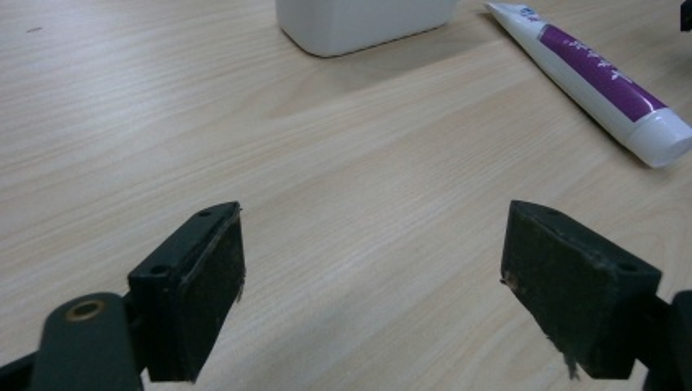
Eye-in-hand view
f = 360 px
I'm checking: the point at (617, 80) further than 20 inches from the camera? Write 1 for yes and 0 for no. 0
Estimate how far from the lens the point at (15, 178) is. The depth at the point at (15, 178) is 6.5 inches.
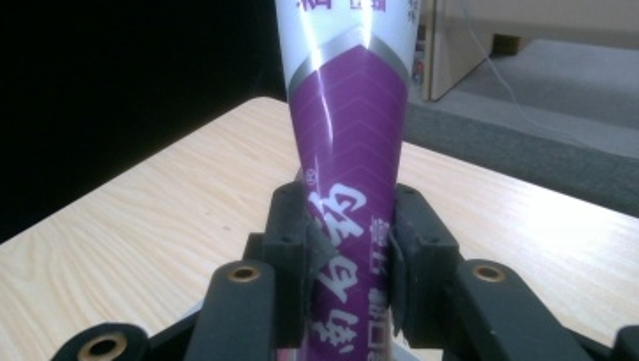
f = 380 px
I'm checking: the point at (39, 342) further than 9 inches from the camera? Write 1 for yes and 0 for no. 1
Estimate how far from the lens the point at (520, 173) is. The depth at the point at (520, 173) is 50.5 inches.
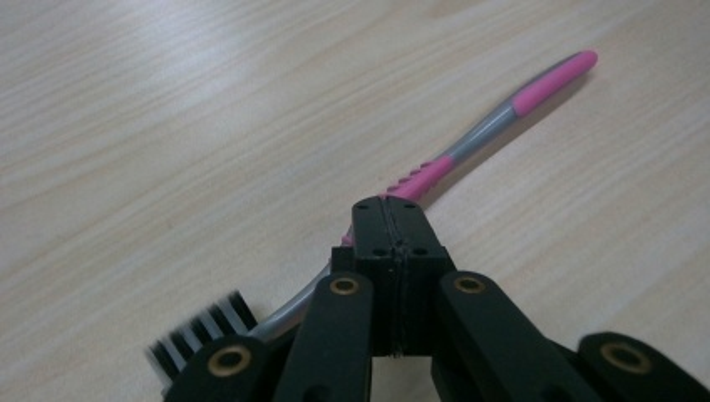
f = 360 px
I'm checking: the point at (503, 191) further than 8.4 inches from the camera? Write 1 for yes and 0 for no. 0
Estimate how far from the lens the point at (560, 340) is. The depth at the point at (560, 340) is 4.0 inches.
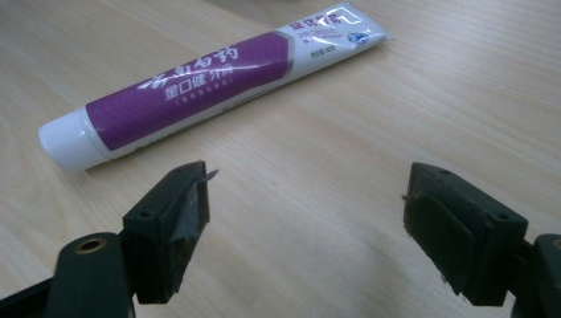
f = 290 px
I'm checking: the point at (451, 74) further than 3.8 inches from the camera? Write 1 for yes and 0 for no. 1
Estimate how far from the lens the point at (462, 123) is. The depth at the point at (462, 123) is 5.9 inches.
